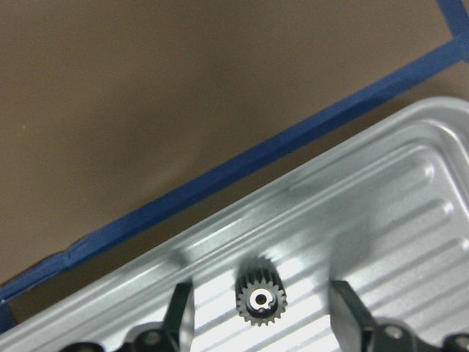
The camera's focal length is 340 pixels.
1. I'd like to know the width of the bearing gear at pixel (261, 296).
roughly 2.0 cm
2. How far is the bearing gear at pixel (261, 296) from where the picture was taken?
roughly 14.6 cm
